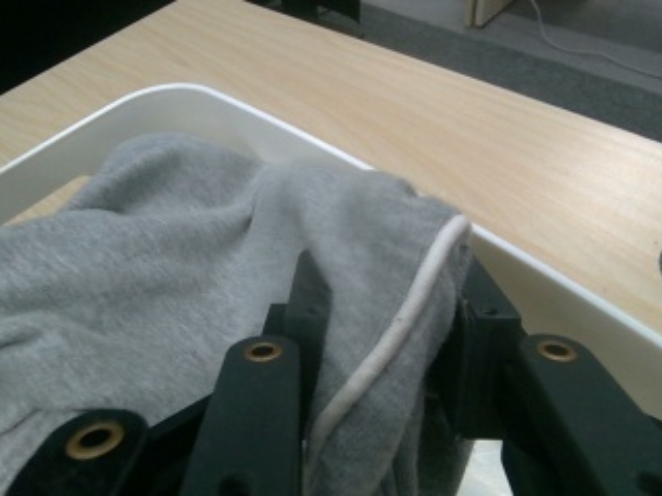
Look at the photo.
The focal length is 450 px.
**Question:** Distance of the spot at pixel (646, 259) from the lens, in cm? Number only.
**Answer:** 24.1

**Question:** Give me the depth of the spot at pixel (170, 364). [cm] Number only.
**Answer:** 10.7

**Question:** What's the depth of the spot at pixel (580, 40) in this frame, in cm? Number only.
**Answer:** 147.3

**Question:** Checking: how far is the spot at pixel (145, 120) from my camera right now, in cm? Number only.
**Answer:** 23.1

**Question:** Between the spot at pixel (642, 110) and the spot at pixel (580, 40), how far is it, in cm? Number only.
**Answer:** 37.0

**Question:** I'd like the distance from the camera to the spot at pixel (642, 110). [cm] Number only.
**Answer:** 126.5

**Question:** Can you tell how far the spot at pixel (381, 397) is from the camera, in cm? Number only.
**Answer:** 7.6

**Question:** Estimate, in the real 3D scene, the distance from the spot at pixel (145, 120) to the spot at pixel (381, 397). [cm] Number only.
**Answer:** 20.7

